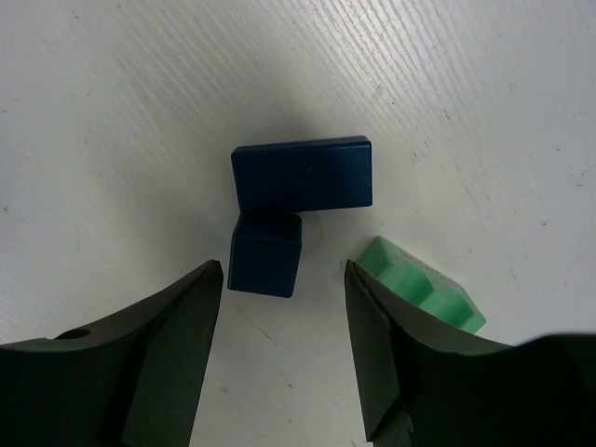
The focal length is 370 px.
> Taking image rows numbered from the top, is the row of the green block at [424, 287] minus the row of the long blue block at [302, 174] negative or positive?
positive
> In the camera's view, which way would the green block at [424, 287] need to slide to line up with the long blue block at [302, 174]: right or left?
left
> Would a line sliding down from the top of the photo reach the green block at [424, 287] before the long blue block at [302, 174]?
no
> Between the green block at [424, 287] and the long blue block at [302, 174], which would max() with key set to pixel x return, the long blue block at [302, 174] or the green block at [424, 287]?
the green block
